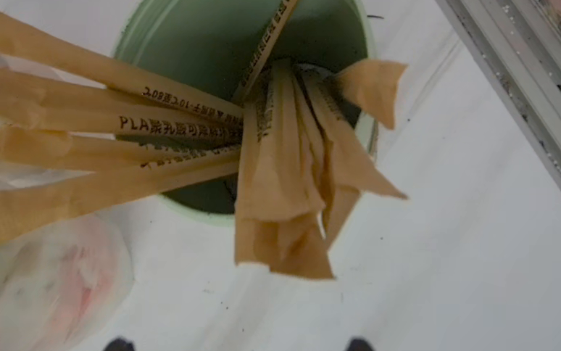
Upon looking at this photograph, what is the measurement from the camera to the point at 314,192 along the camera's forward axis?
109mm

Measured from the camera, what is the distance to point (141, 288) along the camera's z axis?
335mm

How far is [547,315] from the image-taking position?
0.960 feet

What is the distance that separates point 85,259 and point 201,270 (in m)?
0.081

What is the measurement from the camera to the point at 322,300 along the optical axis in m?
0.314

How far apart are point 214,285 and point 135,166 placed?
17.0 centimetres

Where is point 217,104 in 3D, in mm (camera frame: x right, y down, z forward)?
(-30, -32, 223)

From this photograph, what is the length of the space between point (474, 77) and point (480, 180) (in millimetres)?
60

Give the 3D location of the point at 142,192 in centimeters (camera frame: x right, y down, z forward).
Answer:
(-4.9, 0.5, 16.7)

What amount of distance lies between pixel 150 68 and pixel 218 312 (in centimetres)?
16.9

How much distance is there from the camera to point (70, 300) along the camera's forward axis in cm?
25.9

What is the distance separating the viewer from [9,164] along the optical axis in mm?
151

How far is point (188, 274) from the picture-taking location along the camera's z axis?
33.1 centimetres

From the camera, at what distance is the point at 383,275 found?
309mm

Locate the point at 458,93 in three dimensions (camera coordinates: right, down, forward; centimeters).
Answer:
(10.9, -5.0, 31.2)

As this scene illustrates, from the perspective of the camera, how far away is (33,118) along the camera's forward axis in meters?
0.146

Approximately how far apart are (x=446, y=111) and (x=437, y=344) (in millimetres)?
126

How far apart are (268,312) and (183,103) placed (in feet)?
0.520
